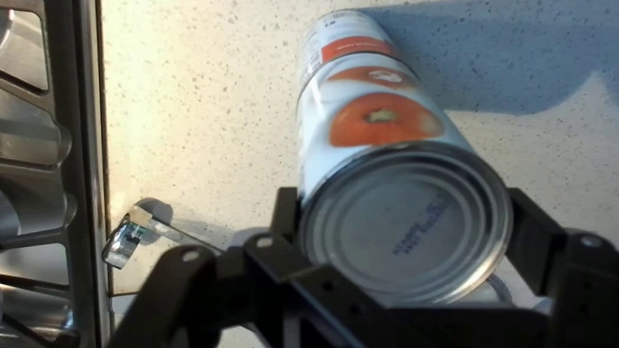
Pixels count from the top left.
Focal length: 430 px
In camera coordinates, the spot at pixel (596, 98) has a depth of 36.1 centimetres.
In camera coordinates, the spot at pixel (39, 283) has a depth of 40.4 centimetres.
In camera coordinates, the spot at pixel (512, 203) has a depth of 14.8 centimetres.
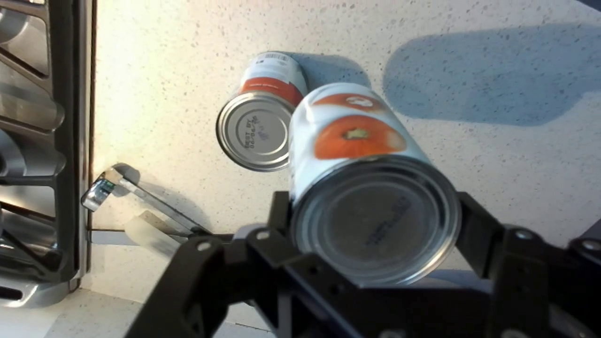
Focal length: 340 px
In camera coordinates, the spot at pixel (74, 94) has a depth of 35.9 centimetres.
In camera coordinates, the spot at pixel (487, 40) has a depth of 34.3 centimetres.
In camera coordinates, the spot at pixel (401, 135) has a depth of 15.7 centimetres.
